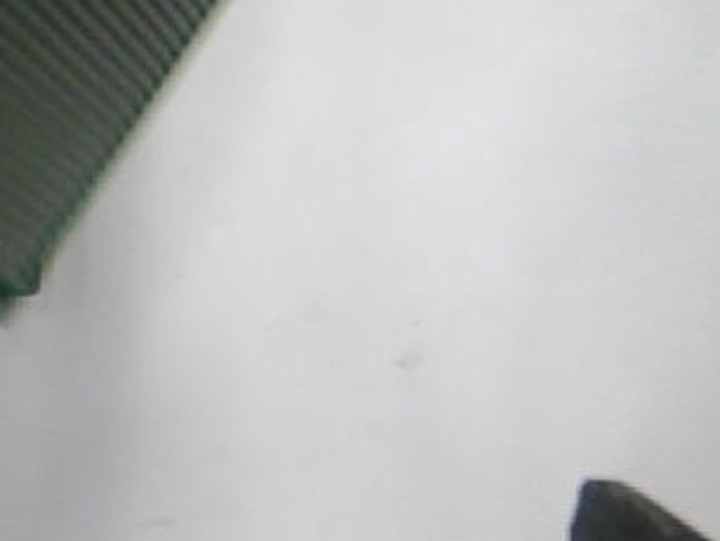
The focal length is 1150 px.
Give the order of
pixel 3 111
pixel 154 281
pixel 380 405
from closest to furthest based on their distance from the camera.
pixel 3 111
pixel 380 405
pixel 154 281

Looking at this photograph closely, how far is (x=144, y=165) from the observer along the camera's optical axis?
12.98 inches

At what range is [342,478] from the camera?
29.7 centimetres

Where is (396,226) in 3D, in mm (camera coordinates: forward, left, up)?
(311, -10, 12)

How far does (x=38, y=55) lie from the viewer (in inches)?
8.08

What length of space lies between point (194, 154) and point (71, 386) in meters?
0.075

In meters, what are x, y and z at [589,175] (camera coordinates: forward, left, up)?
(0.304, -0.058, 0.024)

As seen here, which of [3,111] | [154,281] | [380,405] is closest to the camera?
[3,111]

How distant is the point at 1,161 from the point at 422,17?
0.146 m

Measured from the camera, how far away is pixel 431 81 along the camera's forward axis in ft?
1.046

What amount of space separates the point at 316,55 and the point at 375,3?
0.85 inches

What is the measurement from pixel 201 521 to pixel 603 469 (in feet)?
0.338

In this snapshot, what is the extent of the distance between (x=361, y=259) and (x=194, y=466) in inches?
2.81

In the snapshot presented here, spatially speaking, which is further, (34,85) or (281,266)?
(281,266)

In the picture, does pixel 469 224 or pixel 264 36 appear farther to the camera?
pixel 264 36

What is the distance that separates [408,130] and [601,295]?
6.8 cm

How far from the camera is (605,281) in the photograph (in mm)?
296

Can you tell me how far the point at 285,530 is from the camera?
29.7cm

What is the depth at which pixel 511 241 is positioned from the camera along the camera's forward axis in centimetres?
30.4

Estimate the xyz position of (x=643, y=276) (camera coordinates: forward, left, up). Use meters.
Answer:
(0.295, -0.069, -0.002)

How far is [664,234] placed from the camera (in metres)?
0.296

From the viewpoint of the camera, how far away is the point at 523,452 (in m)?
0.290

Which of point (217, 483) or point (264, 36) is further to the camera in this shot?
point (264, 36)
